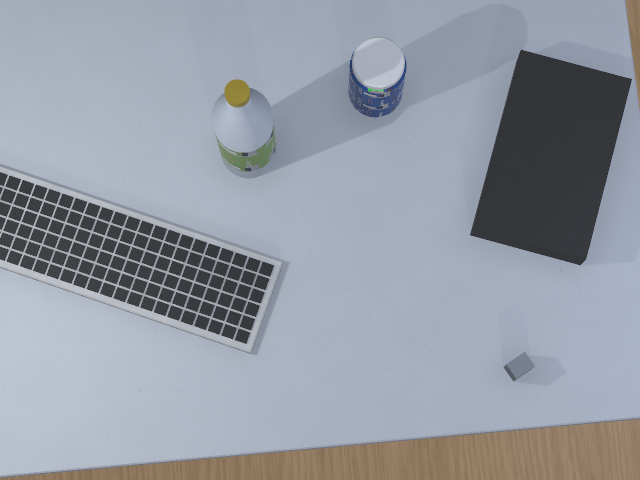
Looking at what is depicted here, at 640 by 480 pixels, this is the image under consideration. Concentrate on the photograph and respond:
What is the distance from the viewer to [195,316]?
2.203 meters

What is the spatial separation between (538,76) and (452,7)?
166mm

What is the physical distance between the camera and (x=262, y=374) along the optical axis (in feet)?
7.228

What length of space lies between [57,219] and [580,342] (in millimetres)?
717

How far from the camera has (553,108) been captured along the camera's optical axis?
7.260 feet

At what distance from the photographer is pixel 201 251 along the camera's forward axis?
221.6 cm

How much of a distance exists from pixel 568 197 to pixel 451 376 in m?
0.282

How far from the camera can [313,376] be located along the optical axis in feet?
7.225

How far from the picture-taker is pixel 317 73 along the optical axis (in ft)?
7.472

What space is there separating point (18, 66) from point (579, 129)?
30.21 inches

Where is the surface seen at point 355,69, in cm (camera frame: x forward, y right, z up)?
(212.6, 4.5, 21.8)

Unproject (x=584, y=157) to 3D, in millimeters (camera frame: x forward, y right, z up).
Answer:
(2200, 350, 109)

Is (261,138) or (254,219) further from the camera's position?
(254,219)

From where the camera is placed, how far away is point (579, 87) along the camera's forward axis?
7.276 ft

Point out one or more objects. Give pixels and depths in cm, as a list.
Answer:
- keyboard [134,261]: 221.7 cm
- jar [376,76]: 212.4 cm

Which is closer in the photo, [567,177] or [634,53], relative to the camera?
[567,177]

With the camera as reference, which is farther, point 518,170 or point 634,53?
point 634,53

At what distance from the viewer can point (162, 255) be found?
2219 mm
